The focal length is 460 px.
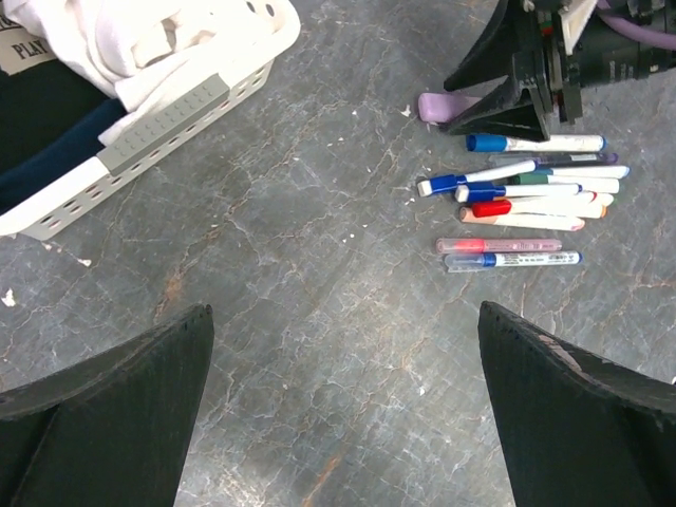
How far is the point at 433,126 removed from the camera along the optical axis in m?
0.386

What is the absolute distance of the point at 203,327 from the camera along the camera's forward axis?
0.139m

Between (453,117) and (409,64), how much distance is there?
0.060m

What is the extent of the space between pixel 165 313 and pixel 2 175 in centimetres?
12.3

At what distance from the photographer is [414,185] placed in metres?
0.374

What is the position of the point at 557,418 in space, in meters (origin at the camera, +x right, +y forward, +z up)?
(0.044, 0.090, -0.033)

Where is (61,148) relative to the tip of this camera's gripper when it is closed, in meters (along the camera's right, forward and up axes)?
(-0.146, 0.092, 0.074)

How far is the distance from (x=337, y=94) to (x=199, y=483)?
0.300 meters

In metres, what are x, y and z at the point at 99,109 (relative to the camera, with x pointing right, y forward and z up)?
(-0.130, 0.250, 0.079)

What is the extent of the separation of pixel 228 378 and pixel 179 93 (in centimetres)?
18.5

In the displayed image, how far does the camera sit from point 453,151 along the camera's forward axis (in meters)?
0.388

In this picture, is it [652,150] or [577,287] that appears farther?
[652,150]

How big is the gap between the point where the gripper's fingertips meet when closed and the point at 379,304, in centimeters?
20.6

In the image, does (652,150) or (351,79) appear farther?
(652,150)

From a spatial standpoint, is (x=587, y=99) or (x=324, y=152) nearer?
(x=324, y=152)

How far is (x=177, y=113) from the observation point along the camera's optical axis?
247 mm

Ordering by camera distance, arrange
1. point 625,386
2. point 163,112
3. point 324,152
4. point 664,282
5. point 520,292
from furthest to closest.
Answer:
1. point 664,282
2. point 520,292
3. point 324,152
4. point 163,112
5. point 625,386

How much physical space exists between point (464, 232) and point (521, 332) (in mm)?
280

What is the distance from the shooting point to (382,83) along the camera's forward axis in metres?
0.379

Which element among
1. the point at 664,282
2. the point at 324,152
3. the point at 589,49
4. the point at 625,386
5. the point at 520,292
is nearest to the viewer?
the point at 625,386

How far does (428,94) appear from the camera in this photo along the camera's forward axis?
1.255ft

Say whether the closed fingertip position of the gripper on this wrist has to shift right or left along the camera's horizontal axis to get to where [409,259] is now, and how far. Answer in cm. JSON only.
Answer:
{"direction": "right", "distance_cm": 5.5}

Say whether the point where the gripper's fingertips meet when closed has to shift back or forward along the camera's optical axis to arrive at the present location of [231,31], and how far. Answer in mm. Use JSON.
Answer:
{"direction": "forward", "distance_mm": 106}

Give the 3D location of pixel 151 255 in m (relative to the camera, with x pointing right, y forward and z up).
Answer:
(-0.126, 0.312, -0.001)

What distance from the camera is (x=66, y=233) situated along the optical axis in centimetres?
30.0

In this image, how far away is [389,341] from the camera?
350 mm

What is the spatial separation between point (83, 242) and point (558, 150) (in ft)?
1.302
